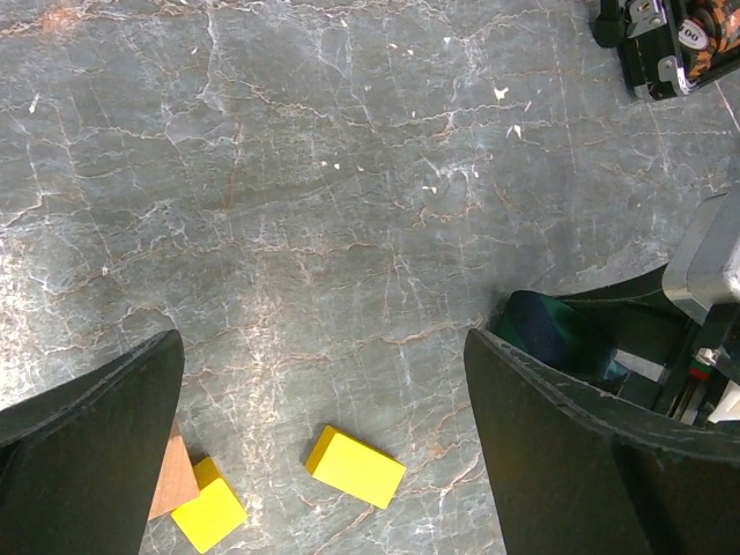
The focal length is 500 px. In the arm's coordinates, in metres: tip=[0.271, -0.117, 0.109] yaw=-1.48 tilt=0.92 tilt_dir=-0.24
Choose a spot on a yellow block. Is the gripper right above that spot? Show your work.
Yellow block: at (347, 463)
Spot straight below the gripper: (241, 312)
Gap right in the picture ≈ 0.052 m
Gap up in the picture ≈ -0.079 m
Picture right, in the arm's axes = (cos(yaw), sin(yaw)) = (cos(-1.48), sin(-1.48)) = (0.091, -0.996)
Picture up, in the arm's axes = (-sin(yaw), cos(yaw)) = (0.996, 0.091)
Move = gap right * picture right + gap up * picture up = 0.052 * (0.091, -0.996) + (-0.079) * (0.996, 0.091) = (-0.074, -0.059) m
Goal = tip + move = (0.271, -0.117) + (-0.074, -0.059) = (0.197, -0.176) m
Length of the move = sqrt((-0.074)^2 + (-0.059)^2) = 0.095 m
Lined up (within 0.02 m)? 0.095 >= 0.02, so no
